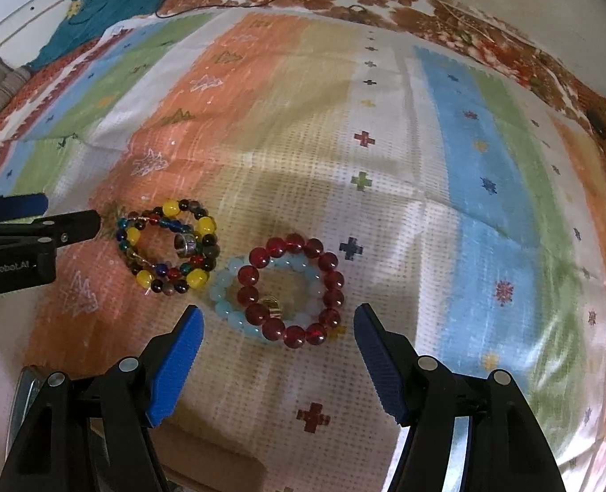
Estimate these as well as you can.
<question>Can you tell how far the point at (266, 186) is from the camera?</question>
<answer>0.206 m</answer>
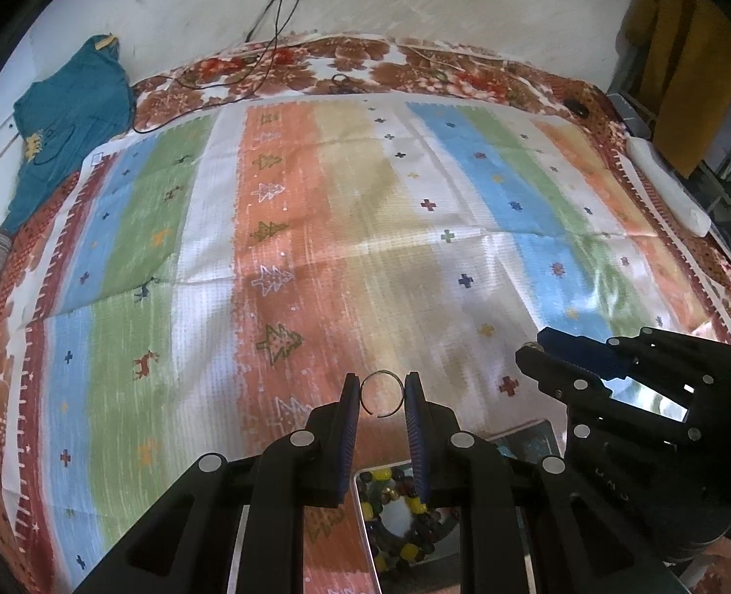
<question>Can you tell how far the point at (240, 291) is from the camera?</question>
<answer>0.272 m</answer>
